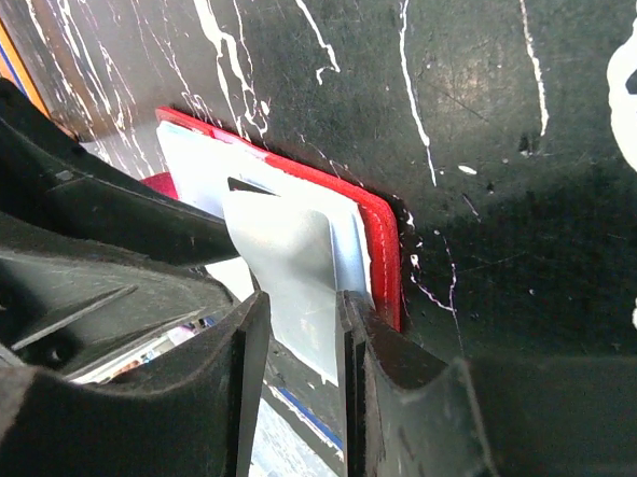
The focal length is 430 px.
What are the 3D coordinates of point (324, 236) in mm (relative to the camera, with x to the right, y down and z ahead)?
(2, -1, 140)

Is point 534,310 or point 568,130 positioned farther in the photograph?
point 534,310

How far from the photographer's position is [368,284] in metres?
0.14

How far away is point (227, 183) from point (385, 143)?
95 mm

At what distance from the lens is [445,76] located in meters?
0.09

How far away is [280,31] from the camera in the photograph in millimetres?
121

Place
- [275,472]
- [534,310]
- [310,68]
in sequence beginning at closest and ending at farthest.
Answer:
1. [534,310]
2. [310,68]
3. [275,472]

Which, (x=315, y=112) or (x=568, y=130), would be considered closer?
(x=568, y=130)

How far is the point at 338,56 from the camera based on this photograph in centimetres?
10.7

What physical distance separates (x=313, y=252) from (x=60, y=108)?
479 mm

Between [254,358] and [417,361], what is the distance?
0.05 meters

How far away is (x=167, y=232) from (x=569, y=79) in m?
0.16

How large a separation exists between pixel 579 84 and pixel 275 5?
8.3cm

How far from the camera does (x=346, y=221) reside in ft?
0.42

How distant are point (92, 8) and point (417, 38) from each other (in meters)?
0.23

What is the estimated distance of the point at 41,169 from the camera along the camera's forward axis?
175 mm

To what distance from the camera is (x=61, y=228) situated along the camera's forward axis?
0.19m

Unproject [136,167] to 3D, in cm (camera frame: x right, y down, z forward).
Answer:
(-14.4, -5.6, 33.8)

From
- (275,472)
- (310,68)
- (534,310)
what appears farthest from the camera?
(275,472)

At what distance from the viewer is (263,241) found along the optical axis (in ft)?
0.56

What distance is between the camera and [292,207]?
14.7 centimetres

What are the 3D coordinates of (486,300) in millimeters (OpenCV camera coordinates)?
(43, 16, 107)
